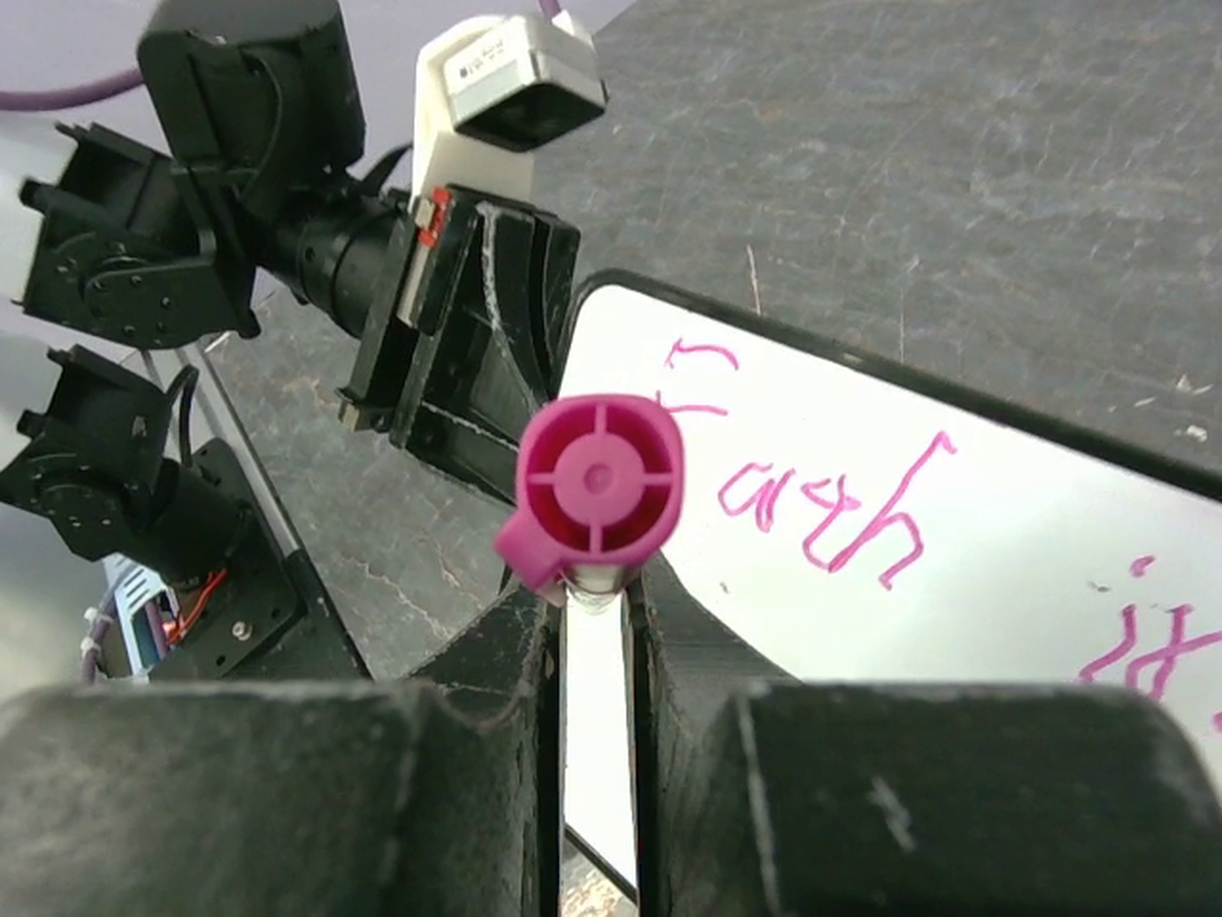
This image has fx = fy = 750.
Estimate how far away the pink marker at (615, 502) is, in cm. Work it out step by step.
Actual size: about 1.7 cm
Edges: (516, 476), (676, 519)
Size in pixels = sqrt((676 - 516)^2 + (519 - 476)^2) = 166 px
Depth = focal length * actual size / size in pixels = 750 * 1.7 / 166 = 7.7 cm
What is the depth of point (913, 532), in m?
0.196
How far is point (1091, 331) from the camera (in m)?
0.353
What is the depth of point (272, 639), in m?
0.428
